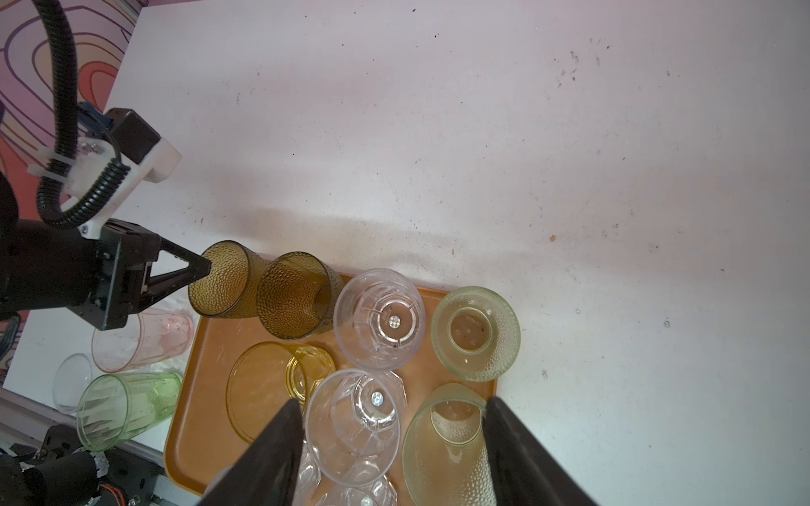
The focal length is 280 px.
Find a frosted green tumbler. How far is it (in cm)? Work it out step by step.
Pixel: (128, 401)
Endpoints: (115, 374), (141, 432)
Apparent size = sqrt((141 - 115)^2 + (432 - 374)^2) = 64 px
Actual size: about 6.9 cm
Depth = focal length * actual size / apparent size = 280 * 6.9 / 64 = 30.2 cm
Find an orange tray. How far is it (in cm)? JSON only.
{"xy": [203, 443], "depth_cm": 35.7}
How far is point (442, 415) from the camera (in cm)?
29.6
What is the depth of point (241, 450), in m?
0.34
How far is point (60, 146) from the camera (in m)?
0.18
